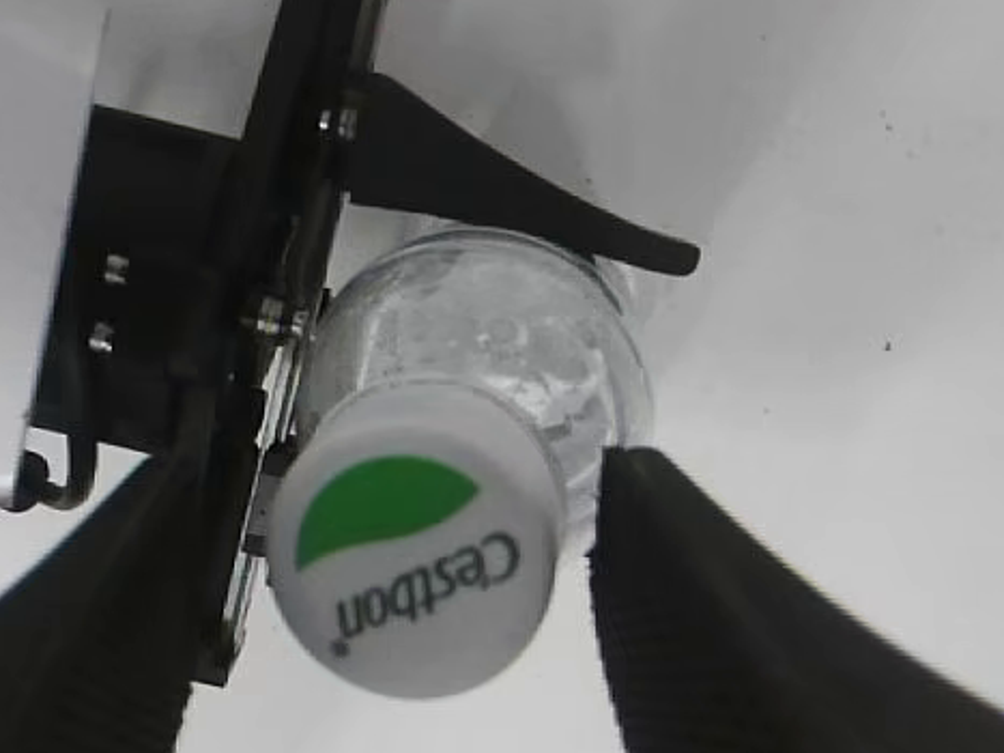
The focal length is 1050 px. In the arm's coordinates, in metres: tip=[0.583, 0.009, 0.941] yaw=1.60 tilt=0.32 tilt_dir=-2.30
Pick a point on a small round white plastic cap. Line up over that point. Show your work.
Small round white plastic cap: pixel (420, 506)
Going straight down, the gripper lands at: (399, 532)
Offset right in the picture ≈ 0.005 m
Offset up in the picture ≈ 0.009 m
Picture right, in the arm's axes = (cos(yaw), sin(yaw)) = (cos(1.60), sin(1.60)) = (-0.029, 1.000)
Picture up, in the arm's axes = (-sin(yaw), cos(yaw)) = (-1.000, -0.029)
Move = offset right × picture right + offset up × picture up = 0.005 × (-0.029, 1.000) + 0.009 × (-1.000, -0.029) = (-0.009, 0.005) m
New position = tip + move = (0.583, 0.009) + (-0.009, 0.005) = (0.574, 0.014) m
Length of the move = √((-0.009)² + 0.005²) = 0.010 m
Lined up before the move (within 0.02 m)? 0.010 < 0.02, so yes
